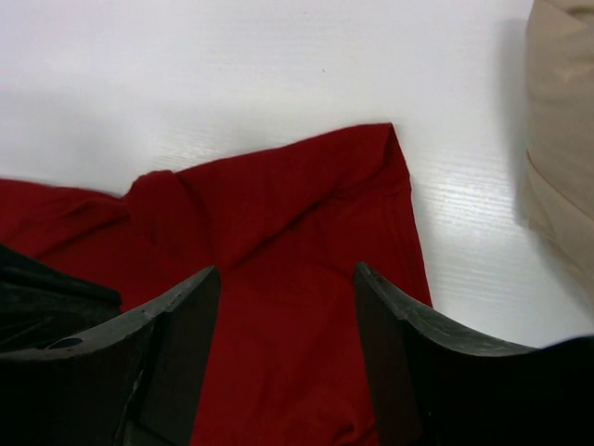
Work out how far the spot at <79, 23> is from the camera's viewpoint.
It's about 304 mm away.
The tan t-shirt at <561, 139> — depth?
Roughly 188 mm from the viewpoint.
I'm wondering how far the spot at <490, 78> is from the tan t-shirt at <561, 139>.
About 65 mm apart.
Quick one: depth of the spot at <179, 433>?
Maybe 100 mm.
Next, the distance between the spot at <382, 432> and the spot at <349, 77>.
Roughly 218 mm in a straight line.
